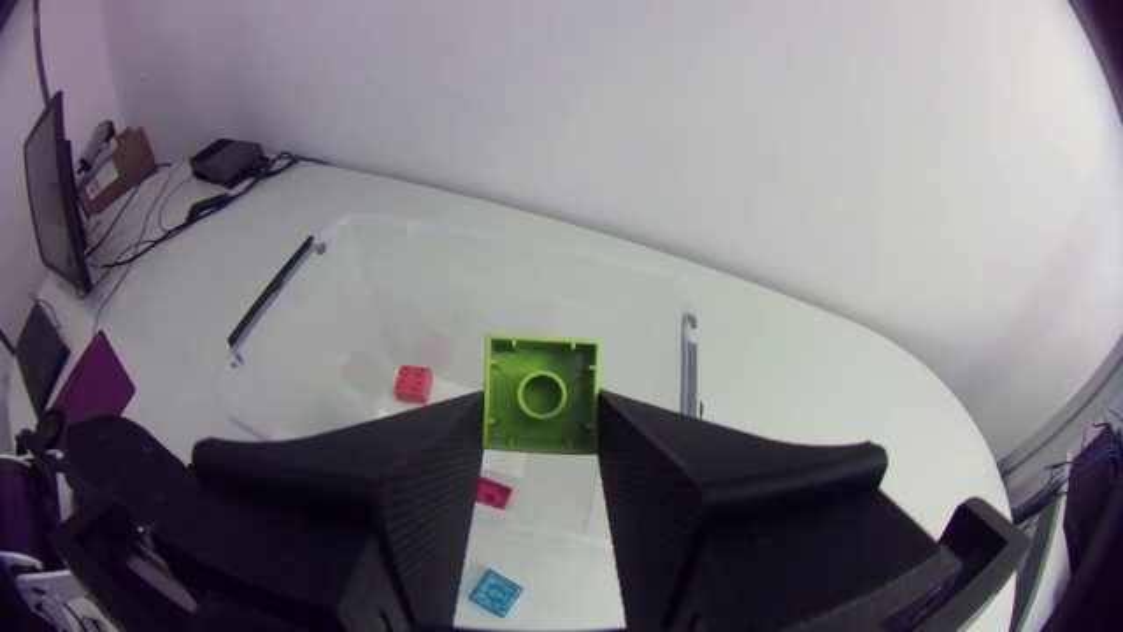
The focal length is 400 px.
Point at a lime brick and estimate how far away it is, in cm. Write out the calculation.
Position in the image: (541, 395)
Edges: (537, 451), (543, 337)
Span in the image = sqrt((543 - 537)^2 + (451 - 337)^2) = 114 px
True span ≈ 3.0 cm
Distance from the camera = focal length * true span / span in the image = 400 * 3.0 / 114 = 10.5 cm
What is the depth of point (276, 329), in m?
0.233
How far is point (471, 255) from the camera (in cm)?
29.1
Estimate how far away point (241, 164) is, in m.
0.654
